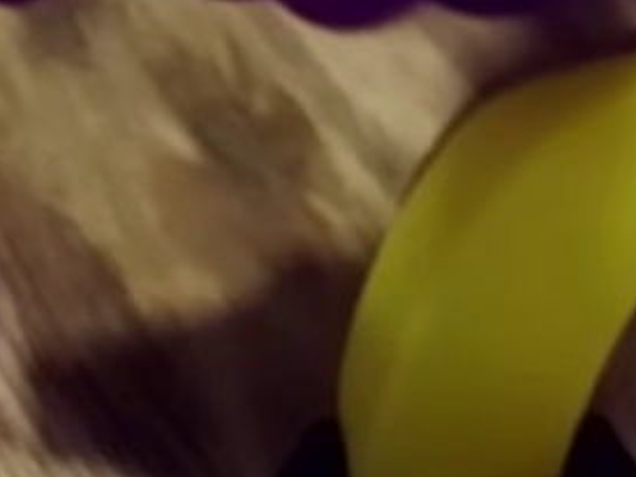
Roughly how far is the banana at x=549, y=267 from the spot at pixel x=260, y=362 in the actual scene? Answer in a sentence.
=> Between the banana at x=549, y=267 and the spot at pixel x=260, y=362, the distance is 5.2 centimeters.
Tell me the distance from the viewpoint to the banana at x=549, y=267. Answer in a sentence.
=> The distance between the lens and the banana at x=549, y=267 is 10.4 centimeters.
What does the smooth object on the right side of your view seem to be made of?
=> Possibly smooth plastic
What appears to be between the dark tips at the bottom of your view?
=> A yellow, banana-like object
Depth reading at the spot at pixel x=21, y=114? Answer in a sentence.
=> Measured from the camera, the spot at pixel x=21, y=114 is 13.4 centimeters away.
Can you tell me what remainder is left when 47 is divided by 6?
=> Dividing 47 by 6 leaves a remainder of 5.
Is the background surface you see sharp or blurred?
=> Blurred
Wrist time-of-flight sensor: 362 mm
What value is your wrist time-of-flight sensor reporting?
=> 362 mm
